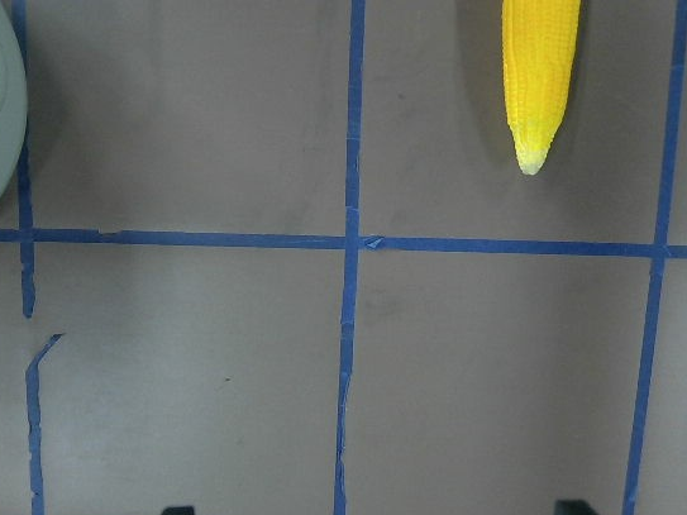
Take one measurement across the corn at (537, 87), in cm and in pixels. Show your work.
True span: about 4.3 cm
Endpoints: (504, 87), (569, 87)
Span in pixels = 569 - 504 = 65 px
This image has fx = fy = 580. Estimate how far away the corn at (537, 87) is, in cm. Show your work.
Depth = focal length * true span / span in pixels = 580 * 4.3 / 65 = 38.4 cm
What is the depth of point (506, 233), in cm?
44.6
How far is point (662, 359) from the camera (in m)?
0.46
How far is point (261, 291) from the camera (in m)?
0.45
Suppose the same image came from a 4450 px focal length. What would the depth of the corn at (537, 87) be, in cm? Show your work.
Depth = focal length * true span / span in pixels = 4450 * 4.3 / 65 = 294.4 cm
